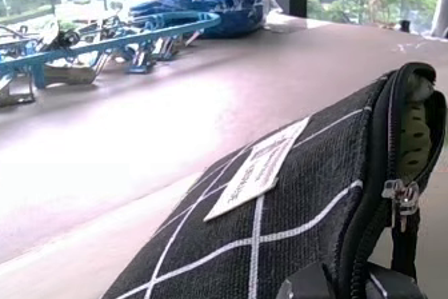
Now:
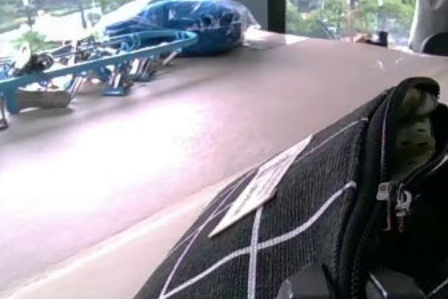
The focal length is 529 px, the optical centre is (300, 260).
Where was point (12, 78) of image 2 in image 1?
[40, 53]
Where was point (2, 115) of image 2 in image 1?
[29, 89]
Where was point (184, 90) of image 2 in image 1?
[206, 69]
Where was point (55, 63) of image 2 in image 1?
[81, 40]
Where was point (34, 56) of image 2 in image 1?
[61, 33]
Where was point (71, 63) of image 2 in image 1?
[96, 40]
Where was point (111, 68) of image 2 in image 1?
[135, 47]
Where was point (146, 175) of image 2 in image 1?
[168, 147]
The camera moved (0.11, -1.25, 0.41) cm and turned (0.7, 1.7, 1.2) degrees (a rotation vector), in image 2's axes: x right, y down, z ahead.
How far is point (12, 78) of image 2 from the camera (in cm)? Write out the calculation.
Match in image 1: (40, 53)
Lens distortion: too large to triangulate
Estimated depth ~ 38.8 cm
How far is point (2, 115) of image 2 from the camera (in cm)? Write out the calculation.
Match in image 1: (29, 89)
Lens distortion: too large to triangulate
Estimated depth ~ 38.6 cm
